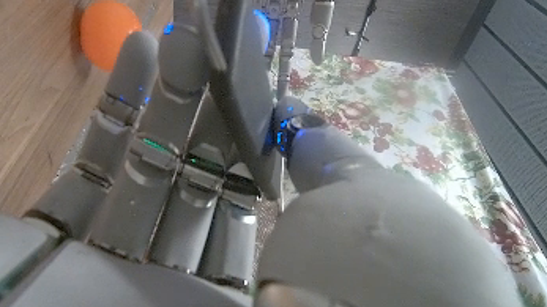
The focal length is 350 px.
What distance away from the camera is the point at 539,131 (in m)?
1.70

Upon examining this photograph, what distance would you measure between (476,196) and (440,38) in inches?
61.87

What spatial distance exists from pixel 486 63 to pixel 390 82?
122.4 cm

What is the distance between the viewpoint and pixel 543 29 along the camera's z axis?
5.867 ft

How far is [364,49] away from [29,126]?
2.12 meters

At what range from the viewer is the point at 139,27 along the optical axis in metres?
0.41

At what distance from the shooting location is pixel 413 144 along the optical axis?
950 millimetres

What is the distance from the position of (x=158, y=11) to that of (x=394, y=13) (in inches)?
65.11

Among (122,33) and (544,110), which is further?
(544,110)

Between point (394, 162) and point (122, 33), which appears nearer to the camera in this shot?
point (122, 33)

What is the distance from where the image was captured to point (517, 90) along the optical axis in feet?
6.07

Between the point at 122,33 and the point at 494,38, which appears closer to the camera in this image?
the point at 122,33

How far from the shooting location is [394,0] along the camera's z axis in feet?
6.78

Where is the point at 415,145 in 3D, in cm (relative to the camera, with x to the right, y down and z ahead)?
(34.2, -1.4, 94.7)

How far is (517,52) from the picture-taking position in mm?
1897

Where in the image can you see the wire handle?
(235, 73)

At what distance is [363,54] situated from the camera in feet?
7.32

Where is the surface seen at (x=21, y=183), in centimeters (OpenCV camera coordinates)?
(-23.5, 2.5, 29.5)
